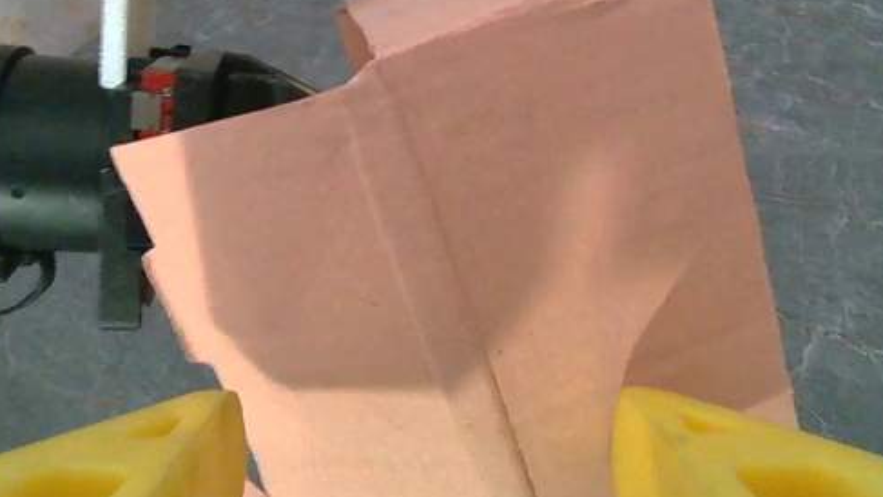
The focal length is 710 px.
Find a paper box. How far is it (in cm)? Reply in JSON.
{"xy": [426, 260], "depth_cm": 9.0}
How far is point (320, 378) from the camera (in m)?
0.100
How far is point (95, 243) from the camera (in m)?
0.188
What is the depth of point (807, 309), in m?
0.307
